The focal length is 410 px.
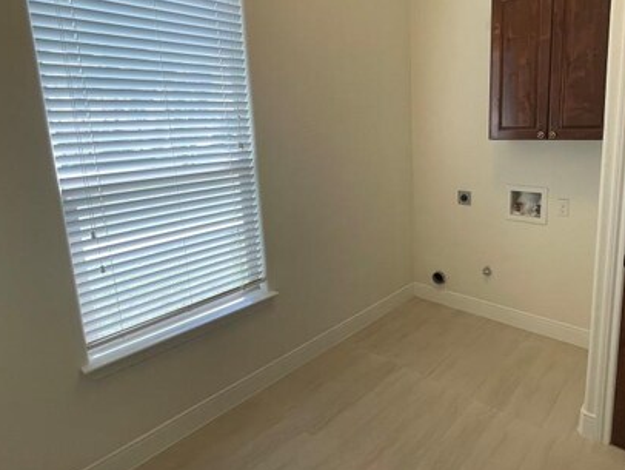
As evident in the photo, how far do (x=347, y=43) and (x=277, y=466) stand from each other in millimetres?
2315

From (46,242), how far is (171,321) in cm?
65

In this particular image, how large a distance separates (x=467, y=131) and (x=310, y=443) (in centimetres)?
216

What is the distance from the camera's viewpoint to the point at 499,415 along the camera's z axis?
206 centimetres

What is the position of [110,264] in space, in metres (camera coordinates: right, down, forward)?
(-0.82, 0.11, 1.89)

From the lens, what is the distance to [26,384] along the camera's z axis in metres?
1.77

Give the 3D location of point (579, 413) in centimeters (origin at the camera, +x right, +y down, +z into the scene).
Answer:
(135, 89, 195)

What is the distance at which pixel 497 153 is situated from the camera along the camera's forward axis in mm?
2597

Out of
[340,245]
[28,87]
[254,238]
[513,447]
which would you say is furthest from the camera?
[340,245]

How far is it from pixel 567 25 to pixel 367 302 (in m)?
2.20

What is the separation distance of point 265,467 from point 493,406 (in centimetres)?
116

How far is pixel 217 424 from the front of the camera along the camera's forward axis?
230 cm

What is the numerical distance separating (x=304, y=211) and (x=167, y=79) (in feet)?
3.35

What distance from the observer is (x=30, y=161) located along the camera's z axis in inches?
63.9

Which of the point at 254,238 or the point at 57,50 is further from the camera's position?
the point at 254,238

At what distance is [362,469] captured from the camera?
189 centimetres

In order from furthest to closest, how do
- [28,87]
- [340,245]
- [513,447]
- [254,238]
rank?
[340,245] > [254,238] > [513,447] > [28,87]

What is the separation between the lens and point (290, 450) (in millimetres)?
2054

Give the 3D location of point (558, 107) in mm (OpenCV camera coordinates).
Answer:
(1376, -714, 2025)

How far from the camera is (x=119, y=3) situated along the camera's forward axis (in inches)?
66.9

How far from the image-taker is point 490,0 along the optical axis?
2370mm

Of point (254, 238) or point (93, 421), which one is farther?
point (254, 238)

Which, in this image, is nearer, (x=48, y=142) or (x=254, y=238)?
(x=48, y=142)
